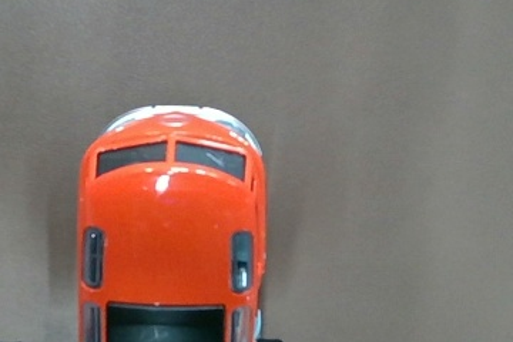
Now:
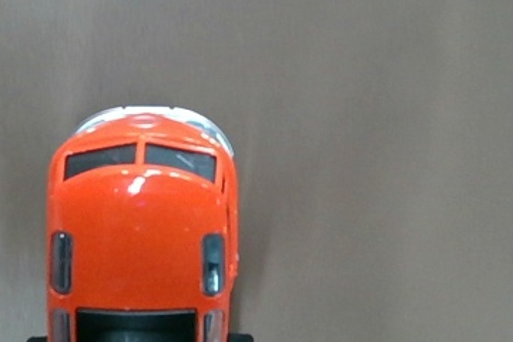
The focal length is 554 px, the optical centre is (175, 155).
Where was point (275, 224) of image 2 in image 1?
out of view
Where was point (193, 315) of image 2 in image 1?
moved
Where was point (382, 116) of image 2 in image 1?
[426, 278]
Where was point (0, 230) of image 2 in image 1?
out of view
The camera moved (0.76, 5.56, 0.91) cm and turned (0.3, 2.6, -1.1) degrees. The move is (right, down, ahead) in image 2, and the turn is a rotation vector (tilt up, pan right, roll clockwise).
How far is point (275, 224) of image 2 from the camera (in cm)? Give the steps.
Same point in image 1: out of view, so can't triangulate
Depth ≈ 17.8 cm
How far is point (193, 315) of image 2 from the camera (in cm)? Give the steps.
Same point in image 1: it moved, so can't triangulate
Depth ≈ 12.3 cm
